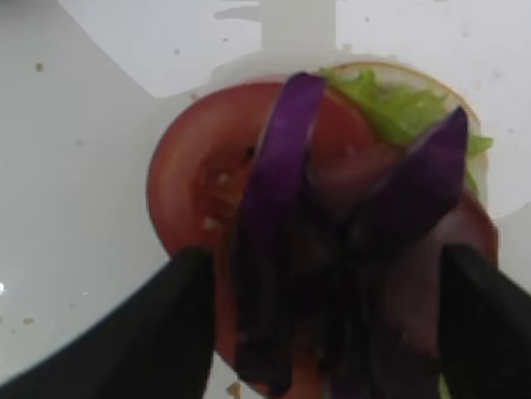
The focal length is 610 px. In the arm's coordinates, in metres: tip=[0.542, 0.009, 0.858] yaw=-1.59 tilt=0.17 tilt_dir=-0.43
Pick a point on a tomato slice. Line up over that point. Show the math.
Tomato slice: at (198, 178)
Where the gripper would land: (326, 279)
Offset right in the image ≈ -0.029 m
Offset up in the image ≈ 0.014 m
Image right, in the arm's axes = (cos(yaw), sin(yaw)) = (cos(-1.59), sin(-1.59)) = (-0.019, -1.000)
Image up, in the arm's axes = (-sin(yaw), cos(yaw)) = (1.000, -0.019)
Move = offset right × image right + offset up × image up = -0.029 × (-0.019, -1.000) + 0.014 × (1.000, -0.019) = (0.015, 0.029) m
Target = tip + move = (0.542, 0.009) + (0.015, 0.029) = (0.557, 0.038) m
Length of the move = √(0.015² + 0.029²) = 0.033 m
Already lined up (within 0.02 m)? 0.033 ≥ 0.02, so no
